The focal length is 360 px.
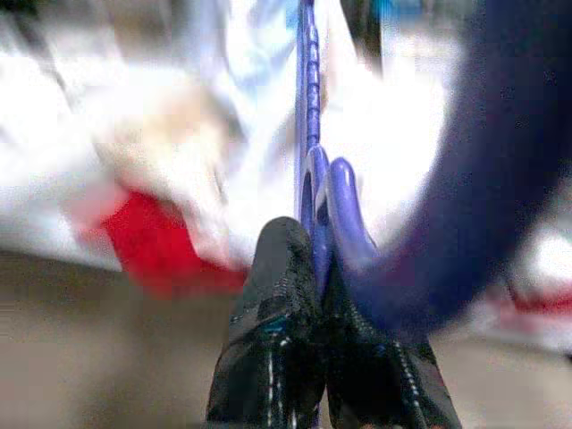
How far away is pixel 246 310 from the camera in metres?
0.062

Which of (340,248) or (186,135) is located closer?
(340,248)

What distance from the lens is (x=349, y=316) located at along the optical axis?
0.061 meters

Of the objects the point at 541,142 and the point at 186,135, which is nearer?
the point at 541,142

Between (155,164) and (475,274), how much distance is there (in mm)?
287

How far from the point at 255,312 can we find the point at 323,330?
12 mm

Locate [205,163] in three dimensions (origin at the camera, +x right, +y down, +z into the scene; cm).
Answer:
(-6.8, -4.4, 30.7)

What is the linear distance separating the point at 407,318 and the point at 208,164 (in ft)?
0.883

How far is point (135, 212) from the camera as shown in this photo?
0.297m

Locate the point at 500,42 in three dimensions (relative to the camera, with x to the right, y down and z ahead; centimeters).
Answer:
(2.9, -2.3, 4.7)

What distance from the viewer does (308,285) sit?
6.6 centimetres

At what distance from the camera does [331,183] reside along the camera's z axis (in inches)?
3.15

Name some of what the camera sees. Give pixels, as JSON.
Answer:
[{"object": "purple hanger", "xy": [313, 180]}]

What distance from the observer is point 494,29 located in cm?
4.8

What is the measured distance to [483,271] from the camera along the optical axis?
0.052 m

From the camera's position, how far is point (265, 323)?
0.057m

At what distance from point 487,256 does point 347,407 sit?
3.4cm

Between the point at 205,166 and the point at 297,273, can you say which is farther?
the point at 205,166
